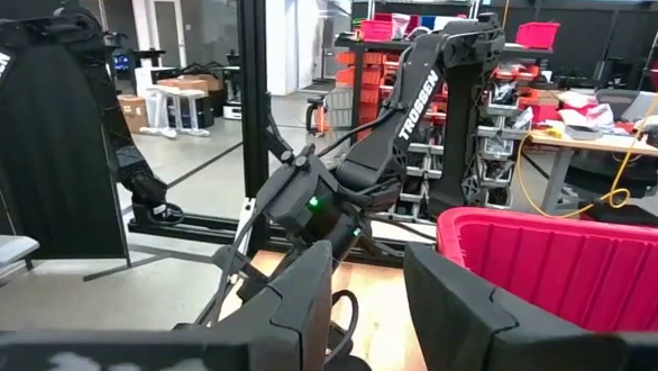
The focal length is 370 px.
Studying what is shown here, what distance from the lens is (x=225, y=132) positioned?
455.7 cm

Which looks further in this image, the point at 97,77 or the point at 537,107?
the point at 537,107

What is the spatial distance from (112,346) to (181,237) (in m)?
0.743

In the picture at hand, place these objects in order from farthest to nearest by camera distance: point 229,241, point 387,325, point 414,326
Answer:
point 229,241, point 387,325, point 414,326

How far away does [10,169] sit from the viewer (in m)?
1.738

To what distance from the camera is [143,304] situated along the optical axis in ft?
5.482

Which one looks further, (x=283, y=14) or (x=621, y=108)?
(x=283, y=14)

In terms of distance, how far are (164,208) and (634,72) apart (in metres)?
4.458

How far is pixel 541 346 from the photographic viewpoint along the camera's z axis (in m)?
0.046

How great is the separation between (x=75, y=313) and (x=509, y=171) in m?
2.298

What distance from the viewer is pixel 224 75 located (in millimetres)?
4990

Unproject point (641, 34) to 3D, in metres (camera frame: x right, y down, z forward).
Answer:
(3.010, -1.452, 3.465)

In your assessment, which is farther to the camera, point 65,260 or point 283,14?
point 283,14

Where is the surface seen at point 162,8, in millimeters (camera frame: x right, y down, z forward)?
(-2145, -2272, 4700)

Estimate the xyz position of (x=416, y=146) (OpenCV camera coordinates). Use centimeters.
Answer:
(51.6, -22.8, 215.4)

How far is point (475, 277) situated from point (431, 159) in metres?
2.159

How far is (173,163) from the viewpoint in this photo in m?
3.362

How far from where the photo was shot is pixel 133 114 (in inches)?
159.86

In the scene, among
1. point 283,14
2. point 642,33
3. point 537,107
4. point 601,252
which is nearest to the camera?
point 601,252

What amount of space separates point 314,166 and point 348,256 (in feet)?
1.053

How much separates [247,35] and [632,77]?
4357 millimetres

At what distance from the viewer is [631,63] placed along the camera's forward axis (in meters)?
3.485

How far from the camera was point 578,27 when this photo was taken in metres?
3.628
